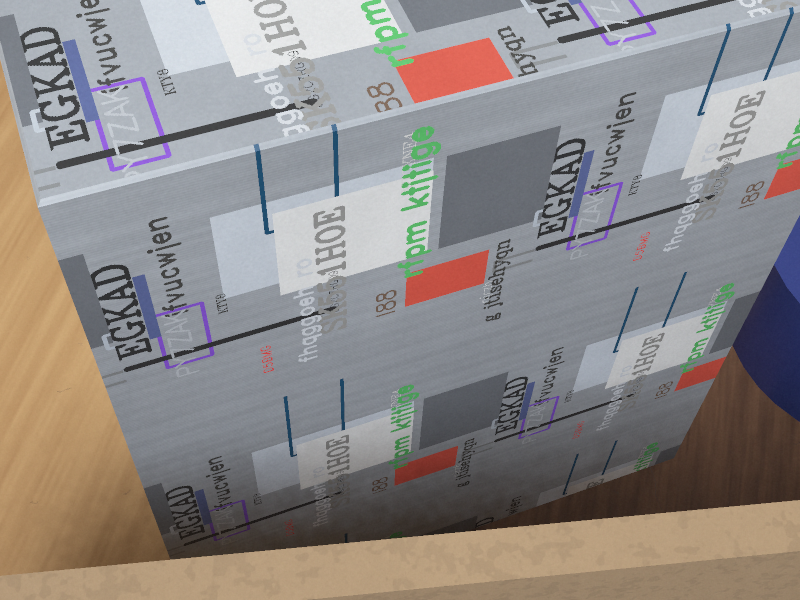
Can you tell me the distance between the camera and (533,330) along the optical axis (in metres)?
0.26

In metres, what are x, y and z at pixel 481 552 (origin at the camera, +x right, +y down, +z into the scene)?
(0.012, 0.038, 0.166)

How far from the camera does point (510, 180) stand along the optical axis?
20.7 cm

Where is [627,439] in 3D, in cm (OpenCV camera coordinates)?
(6.9, 4.2, 33.6)

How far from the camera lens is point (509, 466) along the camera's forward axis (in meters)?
0.32

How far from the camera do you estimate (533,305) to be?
24.8 cm

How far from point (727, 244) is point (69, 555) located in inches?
8.54

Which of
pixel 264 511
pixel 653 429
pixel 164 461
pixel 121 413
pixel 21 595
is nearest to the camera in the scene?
pixel 21 595

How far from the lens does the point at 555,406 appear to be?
0.973 feet

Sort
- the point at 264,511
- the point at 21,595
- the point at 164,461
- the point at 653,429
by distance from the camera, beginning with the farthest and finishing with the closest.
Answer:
1. the point at 653,429
2. the point at 264,511
3. the point at 164,461
4. the point at 21,595

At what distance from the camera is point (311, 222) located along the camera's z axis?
19.5 centimetres

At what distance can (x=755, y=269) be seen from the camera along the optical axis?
27.5cm

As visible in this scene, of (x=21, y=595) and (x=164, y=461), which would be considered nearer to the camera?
(x=21, y=595)

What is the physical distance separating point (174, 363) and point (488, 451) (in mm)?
116

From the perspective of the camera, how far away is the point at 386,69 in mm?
185

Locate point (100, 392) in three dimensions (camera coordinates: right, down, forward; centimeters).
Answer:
(-10.1, 3.1, 37.4)

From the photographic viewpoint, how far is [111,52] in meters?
0.19

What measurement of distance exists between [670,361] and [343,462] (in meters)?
0.09

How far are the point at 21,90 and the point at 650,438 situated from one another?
8.92 inches

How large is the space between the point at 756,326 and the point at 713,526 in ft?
0.71

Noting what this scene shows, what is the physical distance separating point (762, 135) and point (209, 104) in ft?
0.38

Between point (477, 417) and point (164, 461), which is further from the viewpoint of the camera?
point (477, 417)
